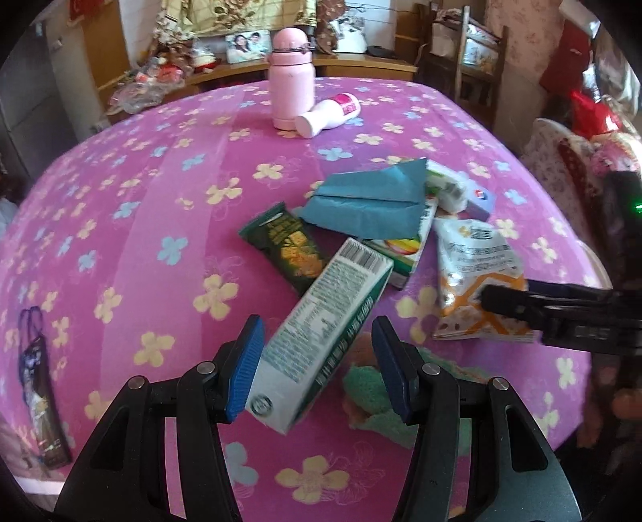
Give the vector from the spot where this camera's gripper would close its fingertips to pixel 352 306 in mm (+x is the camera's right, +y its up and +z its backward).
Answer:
(19, 11, 0)

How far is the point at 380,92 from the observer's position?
494 mm

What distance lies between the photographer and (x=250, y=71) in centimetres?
98.8

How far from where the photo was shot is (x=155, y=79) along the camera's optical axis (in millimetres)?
842

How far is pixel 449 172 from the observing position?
0.26 metres

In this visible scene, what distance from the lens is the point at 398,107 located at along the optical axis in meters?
0.43

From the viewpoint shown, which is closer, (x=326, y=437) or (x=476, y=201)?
(x=326, y=437)

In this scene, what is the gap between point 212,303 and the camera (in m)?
0.19

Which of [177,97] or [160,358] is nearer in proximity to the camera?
[160,358]

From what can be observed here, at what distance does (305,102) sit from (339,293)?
31.2 centimetres

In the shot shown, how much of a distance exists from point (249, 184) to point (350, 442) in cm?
27.0

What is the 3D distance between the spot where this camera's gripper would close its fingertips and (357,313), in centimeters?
2.3

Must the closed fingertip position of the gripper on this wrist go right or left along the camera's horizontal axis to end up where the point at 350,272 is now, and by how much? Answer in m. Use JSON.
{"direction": "right", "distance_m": 0.019}

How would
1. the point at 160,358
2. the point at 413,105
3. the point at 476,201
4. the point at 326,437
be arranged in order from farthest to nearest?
1. the point at 413,105
2. the point at 476,201
3. the point at 160,358
4. the point at 326,437

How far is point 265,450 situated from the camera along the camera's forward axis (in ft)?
0.41

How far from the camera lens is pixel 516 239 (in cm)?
22.7

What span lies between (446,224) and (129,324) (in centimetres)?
31.0

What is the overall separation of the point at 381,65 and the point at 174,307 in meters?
1.48

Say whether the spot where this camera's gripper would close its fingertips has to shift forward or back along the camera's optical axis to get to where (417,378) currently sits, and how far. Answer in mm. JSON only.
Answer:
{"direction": "back", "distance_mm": 60}

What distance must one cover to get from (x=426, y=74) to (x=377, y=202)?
1.68 meters

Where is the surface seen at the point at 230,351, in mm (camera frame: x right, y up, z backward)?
(-34, -34, -88)

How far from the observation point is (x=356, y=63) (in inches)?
39.78

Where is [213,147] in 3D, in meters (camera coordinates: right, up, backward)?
(-0.162, 0.179, -0.330)

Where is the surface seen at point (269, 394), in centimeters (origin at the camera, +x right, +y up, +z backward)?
(-2.5, -6.7, -11.2)

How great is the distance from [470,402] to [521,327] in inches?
4.84

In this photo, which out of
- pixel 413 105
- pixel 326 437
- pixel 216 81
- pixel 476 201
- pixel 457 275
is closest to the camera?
pixel 326 437
